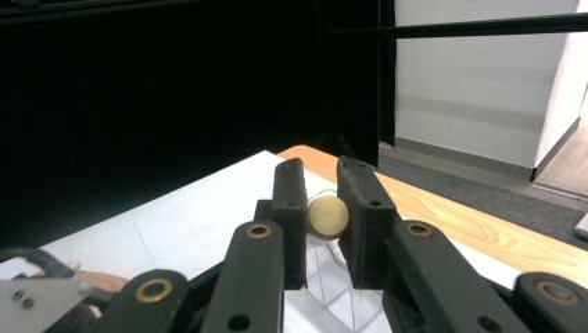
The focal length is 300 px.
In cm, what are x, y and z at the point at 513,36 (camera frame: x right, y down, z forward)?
(94.7, -55.5, 128.5)

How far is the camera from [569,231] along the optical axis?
1197 mm

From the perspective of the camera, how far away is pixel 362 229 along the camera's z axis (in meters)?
0.076

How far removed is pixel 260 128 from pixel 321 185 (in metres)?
0.816

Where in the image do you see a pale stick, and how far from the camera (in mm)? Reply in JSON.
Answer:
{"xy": [327, 215], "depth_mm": 87}

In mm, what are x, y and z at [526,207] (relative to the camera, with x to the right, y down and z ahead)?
(1056, 189, 1356)

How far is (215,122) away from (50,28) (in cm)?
53.6

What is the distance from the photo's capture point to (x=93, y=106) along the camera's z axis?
2.885ft

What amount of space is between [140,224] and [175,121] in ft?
2.051

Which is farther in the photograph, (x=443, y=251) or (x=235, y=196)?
(x=235, y=196)

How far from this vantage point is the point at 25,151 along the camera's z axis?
808 millimetres

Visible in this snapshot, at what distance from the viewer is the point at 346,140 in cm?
155.4

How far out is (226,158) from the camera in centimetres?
122.1

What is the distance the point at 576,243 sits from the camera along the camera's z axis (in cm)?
113.9

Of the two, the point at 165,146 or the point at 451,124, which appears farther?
the point at 451,124

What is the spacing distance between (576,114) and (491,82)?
749 millimetres

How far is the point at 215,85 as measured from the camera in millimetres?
1109

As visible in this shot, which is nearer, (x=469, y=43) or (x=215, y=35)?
(x=215, y=35)
